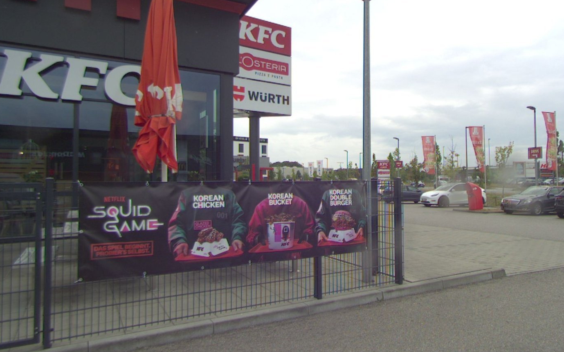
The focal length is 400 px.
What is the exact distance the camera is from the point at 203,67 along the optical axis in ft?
35.6

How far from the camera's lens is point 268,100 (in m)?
47.3

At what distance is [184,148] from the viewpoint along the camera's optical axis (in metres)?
62.0

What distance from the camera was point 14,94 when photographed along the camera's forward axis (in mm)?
9048

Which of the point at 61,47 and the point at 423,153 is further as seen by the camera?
the point at 423,153

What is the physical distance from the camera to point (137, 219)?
3.63 m

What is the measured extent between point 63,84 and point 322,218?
7517 mm

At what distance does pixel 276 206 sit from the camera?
13.9ft

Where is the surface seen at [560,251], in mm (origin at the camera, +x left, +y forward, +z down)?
(-5439, 7427, 1425)

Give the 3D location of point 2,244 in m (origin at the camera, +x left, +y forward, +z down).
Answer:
(5.44, 8.47, 1.29)

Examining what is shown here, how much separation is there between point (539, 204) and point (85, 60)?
20030 mm

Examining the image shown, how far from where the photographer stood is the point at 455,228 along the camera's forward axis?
11.3 m

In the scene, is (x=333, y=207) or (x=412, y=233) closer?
(x=333, y=207)

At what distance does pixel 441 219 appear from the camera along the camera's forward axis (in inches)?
556

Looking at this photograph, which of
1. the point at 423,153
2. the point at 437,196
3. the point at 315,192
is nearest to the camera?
the point at 315,192

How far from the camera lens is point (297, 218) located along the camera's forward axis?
4.30 meters

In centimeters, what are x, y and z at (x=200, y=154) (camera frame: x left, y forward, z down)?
(1234, 6308, -324)

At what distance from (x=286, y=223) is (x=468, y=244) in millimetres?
5621

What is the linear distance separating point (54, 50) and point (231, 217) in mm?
7666

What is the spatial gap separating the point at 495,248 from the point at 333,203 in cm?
495

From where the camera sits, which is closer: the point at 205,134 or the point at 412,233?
the point at 412,233

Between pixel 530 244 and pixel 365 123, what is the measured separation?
5.66m

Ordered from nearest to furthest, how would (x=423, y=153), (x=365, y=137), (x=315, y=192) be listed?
(x=315, y=192) < (x=365, y=137) < (x=423, y=153)
